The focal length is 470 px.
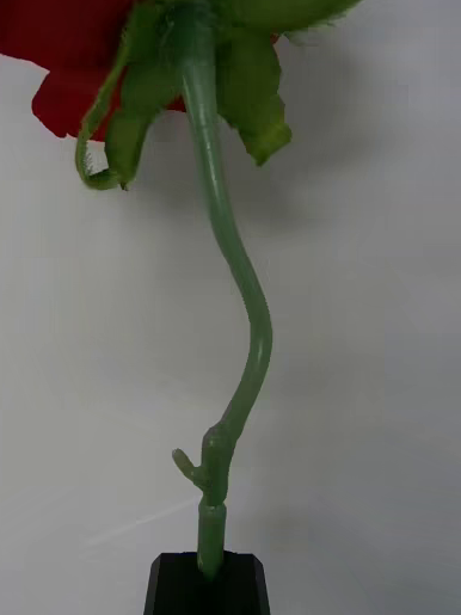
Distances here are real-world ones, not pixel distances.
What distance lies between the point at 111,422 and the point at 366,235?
0.10 metres

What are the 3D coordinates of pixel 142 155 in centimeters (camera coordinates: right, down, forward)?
(-2.6, -4.5, 14.2)

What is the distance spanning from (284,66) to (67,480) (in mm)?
146

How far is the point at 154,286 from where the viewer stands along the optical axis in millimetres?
145

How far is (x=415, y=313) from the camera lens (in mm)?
147

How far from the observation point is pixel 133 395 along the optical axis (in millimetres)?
148

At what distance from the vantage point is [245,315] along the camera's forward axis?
0.15m

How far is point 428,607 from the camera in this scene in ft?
0.51

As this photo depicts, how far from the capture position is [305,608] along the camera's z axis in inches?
6.06

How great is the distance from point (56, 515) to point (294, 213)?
12.5cm

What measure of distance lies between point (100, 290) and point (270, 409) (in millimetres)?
65

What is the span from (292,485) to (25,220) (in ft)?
0.39

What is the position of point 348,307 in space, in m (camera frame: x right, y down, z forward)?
(0.036, 0.000, 0.146)

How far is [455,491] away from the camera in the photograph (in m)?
0.15

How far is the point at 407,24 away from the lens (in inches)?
5.50

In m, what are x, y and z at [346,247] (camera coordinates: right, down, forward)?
(0.035, -0.018, 0.145)

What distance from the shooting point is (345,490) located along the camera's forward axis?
5.93 inches

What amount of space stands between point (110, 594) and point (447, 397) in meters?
0.13
